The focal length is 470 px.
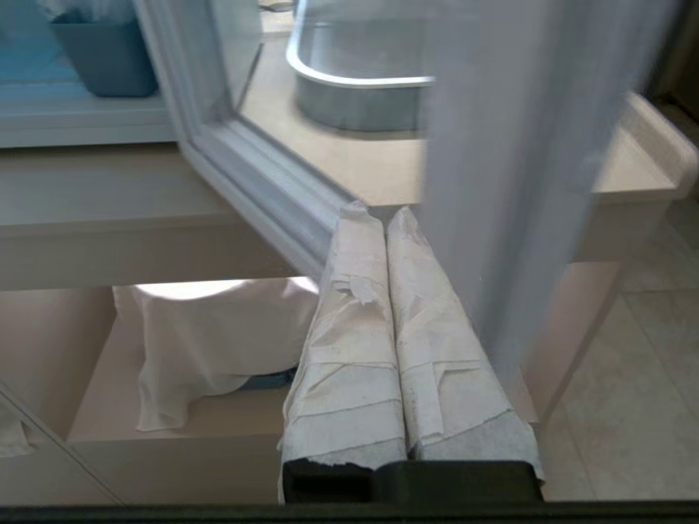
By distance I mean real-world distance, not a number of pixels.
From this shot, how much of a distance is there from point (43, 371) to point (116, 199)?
1.521ft

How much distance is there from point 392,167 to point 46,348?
25.86 inches

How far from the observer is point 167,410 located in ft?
2.680

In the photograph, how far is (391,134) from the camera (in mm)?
533

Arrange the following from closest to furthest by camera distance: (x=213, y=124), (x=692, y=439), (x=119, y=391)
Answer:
(x=213, y=124)
(x=119, y=391)
(x=692, y=439)

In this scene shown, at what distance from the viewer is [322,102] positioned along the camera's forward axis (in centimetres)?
53.9

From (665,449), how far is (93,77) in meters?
1.414

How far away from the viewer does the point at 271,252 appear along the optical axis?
1.604ft

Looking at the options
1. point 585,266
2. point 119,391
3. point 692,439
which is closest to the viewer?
point 585,266

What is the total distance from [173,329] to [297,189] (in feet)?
1.610

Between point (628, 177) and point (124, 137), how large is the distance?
51.9 centimetres

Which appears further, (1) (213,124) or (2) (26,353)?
(2) (26,353)

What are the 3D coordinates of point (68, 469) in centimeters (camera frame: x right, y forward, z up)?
(-53.0, 88.1, -39.1)

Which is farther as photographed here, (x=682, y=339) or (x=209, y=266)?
(x=682, y=339)

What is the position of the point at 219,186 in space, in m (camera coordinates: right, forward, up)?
(-0.115, 0.417, 0.066)

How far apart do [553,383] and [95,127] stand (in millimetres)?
717

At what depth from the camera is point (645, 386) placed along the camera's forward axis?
1.292 metres

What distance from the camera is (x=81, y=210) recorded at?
1.504 feet

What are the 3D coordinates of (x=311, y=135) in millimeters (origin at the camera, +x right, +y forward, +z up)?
(-44, 536, 142)

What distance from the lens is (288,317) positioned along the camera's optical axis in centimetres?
73.1

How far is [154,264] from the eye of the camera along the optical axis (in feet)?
1.634

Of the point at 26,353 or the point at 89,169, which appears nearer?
the point at 89,169

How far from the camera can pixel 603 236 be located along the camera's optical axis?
1.628 ft
